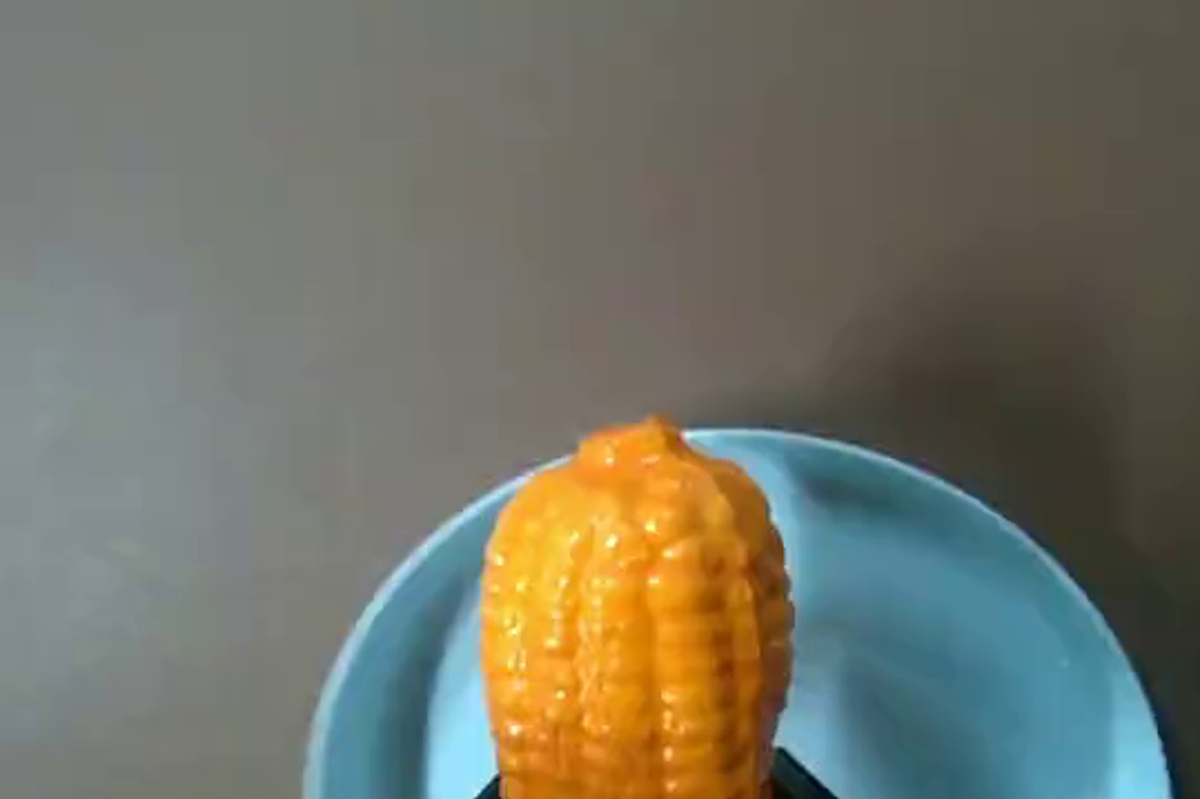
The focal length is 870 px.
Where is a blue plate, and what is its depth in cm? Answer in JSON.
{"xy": [980, 679], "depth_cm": 20.2}
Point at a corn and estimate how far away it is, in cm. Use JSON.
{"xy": [633, 659], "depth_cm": 10.1}
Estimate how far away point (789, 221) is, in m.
0.193
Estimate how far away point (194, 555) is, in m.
0.218
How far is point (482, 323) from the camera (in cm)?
20.2
